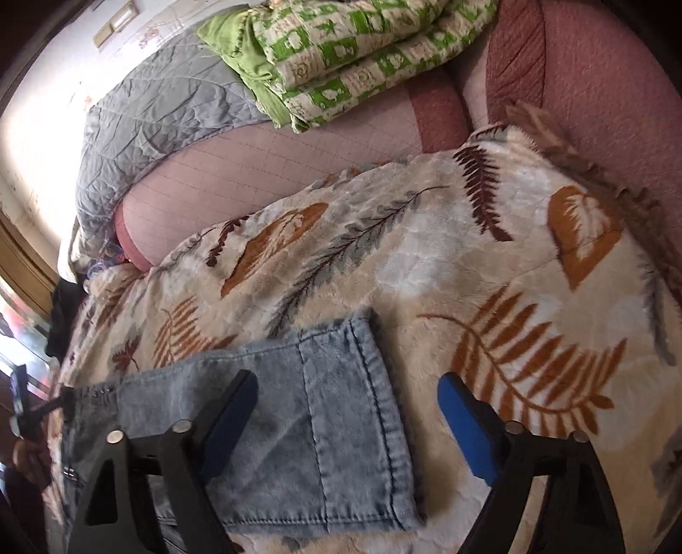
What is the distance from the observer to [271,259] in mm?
296

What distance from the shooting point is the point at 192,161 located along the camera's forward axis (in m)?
0.359

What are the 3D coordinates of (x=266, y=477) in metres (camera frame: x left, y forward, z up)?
(0.061, 0.163, -0.137)

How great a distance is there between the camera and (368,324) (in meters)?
0.200

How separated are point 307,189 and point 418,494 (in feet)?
1.365

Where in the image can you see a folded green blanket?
(341,56)

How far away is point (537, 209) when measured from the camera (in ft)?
0.719

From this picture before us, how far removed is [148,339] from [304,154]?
37.6 cm

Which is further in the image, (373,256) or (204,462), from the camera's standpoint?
(373,256)

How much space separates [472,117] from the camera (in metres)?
0.345

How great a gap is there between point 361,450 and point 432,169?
0.346 m

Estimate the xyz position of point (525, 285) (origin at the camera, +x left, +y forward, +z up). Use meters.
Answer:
(-0.151, 0.183, 0.013)

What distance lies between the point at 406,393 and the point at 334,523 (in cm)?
10.9

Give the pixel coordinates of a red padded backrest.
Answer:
(597, 85)

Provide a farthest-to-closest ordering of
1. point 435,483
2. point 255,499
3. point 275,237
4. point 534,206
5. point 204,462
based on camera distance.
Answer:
point 275,237
point 534,206
point 255,499
point 435,483
point 204,462

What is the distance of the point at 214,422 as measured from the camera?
0.074 m

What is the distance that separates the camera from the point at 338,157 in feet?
1.205

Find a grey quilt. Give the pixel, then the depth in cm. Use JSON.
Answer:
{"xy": [162, 119], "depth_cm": 27.4}

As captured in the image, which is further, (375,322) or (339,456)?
(375,322)

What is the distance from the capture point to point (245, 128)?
1.076 ft

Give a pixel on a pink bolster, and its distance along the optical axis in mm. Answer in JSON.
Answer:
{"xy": [264, 170], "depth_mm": 374}
